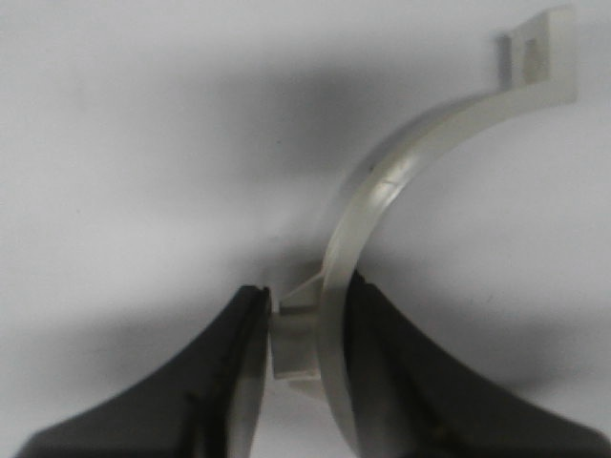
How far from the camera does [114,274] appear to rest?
126 mm

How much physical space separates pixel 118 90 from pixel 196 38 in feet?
0.077

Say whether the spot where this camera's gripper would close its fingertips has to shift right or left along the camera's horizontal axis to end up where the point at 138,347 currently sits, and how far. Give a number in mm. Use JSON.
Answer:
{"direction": "left", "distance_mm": 45}

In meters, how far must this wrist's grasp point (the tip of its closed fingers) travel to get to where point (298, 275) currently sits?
0.020

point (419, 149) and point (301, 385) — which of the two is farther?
point (301, 385)

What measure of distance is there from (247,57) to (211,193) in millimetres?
36

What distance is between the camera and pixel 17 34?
4.59 inches

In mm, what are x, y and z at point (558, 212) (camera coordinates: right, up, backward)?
(70, -1, -132)

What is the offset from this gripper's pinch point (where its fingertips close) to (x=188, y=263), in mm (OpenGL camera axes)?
(-31, 19, -10)

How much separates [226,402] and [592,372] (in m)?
0.119

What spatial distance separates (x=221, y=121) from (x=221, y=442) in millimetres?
80

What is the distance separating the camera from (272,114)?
123 millimetres

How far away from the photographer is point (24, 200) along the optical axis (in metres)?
0.122

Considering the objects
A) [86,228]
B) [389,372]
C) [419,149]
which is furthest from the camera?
[86,228]

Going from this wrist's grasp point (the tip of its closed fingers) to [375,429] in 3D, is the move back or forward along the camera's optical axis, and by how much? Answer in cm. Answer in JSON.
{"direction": "back", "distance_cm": 2.4}

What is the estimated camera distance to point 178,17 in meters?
0.119

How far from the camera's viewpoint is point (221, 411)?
67 mm

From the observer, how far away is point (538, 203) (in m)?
0.131

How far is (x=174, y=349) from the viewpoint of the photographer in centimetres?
12.9

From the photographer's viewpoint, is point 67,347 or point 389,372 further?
point 67,347

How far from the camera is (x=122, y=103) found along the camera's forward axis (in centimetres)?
12.0

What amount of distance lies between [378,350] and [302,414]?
0.060 meters

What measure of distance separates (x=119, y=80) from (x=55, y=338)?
0.070 m

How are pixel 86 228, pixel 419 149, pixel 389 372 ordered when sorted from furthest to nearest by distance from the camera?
pixel 86 228
pixel 419 149
pixel 389 372

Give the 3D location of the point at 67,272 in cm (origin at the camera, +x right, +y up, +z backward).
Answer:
(-6.3, -1.6, -12.5)

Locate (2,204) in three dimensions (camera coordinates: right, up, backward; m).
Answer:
(-0.078, 0.001, -0.122)
